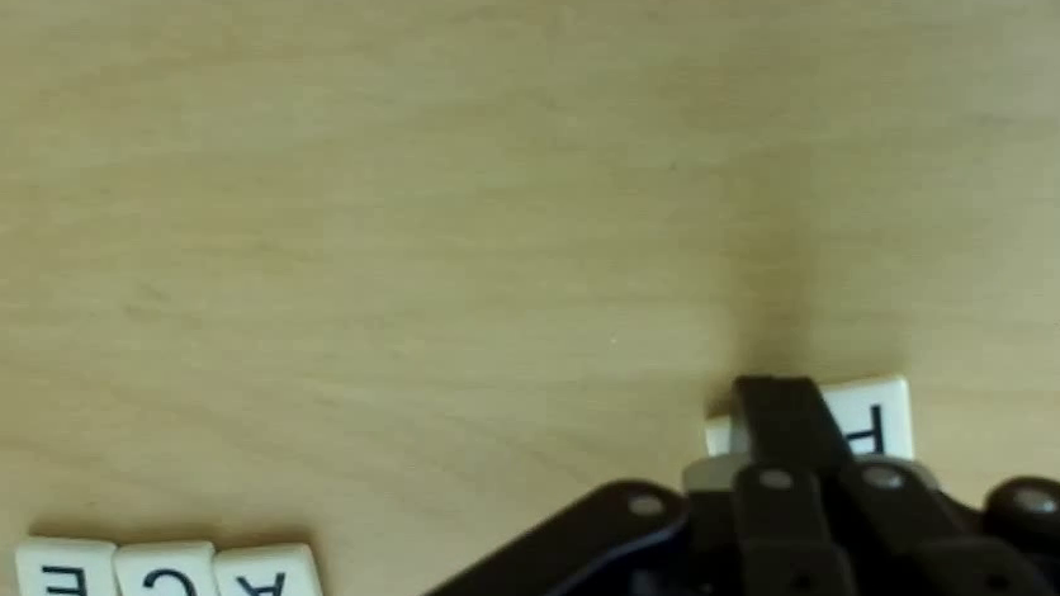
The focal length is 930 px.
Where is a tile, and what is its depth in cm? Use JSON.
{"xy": [165, 568], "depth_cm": 18.3}
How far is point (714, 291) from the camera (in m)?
0.168
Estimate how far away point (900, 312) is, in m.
0.169
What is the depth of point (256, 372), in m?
0.173
